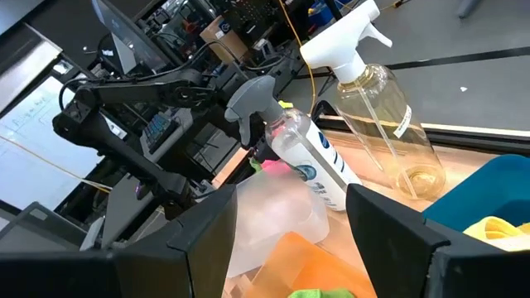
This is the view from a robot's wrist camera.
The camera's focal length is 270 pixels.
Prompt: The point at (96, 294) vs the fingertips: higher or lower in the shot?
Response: The point at (96, 294) is lower in the shot.

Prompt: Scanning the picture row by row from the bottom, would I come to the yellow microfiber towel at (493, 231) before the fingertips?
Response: Yes.

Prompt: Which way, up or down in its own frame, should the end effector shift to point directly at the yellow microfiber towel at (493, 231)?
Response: It's down.

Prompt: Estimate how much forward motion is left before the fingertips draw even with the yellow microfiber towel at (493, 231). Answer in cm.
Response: Approximately 11.8 centimeters.

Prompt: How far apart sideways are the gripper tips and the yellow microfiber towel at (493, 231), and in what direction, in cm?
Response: Close to 20.5 centimeters to the right.

